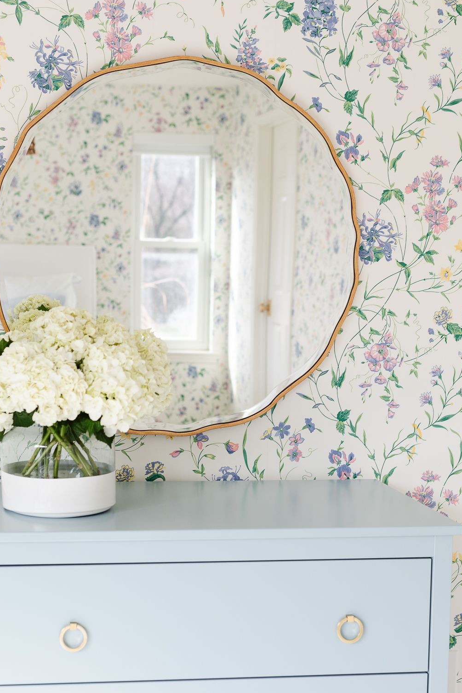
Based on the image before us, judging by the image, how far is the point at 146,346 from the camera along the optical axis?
142 centimetres

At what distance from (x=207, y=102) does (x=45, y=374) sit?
736 millimetres

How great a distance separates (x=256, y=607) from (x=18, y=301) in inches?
30.8

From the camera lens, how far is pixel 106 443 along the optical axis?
4.52ft

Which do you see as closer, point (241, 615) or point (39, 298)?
point (241, 615)

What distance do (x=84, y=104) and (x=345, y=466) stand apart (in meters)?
0.99

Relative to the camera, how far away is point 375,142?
5.61 ft

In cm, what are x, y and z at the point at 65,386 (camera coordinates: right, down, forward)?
(-28, 7, 125)

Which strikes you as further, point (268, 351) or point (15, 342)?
point (268, 351)

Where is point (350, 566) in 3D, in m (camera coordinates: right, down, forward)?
(0.22, 0.40, 1.34)

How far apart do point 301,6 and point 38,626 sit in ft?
4.50

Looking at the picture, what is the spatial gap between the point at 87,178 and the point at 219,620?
3.03 ft

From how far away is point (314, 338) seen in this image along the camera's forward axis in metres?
1.70

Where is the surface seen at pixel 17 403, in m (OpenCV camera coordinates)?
(-0.36, 0.09, 1.24)

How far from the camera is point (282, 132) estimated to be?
5.48ft

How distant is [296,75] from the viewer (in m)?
1.67

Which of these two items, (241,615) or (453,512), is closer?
(241,615)

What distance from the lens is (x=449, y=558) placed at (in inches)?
54.4

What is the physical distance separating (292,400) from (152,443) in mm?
332

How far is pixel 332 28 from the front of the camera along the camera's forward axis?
5.51 ft

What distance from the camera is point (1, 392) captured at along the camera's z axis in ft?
4.09
